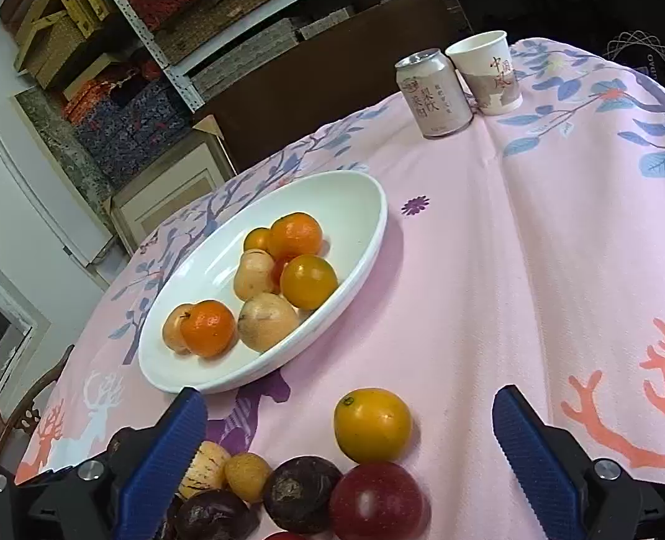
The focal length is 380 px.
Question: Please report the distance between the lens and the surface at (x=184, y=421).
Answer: 9.3 cm

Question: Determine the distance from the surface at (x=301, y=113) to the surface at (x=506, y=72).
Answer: 89.2 cm

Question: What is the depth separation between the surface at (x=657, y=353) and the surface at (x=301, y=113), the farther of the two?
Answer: 101.7 cm

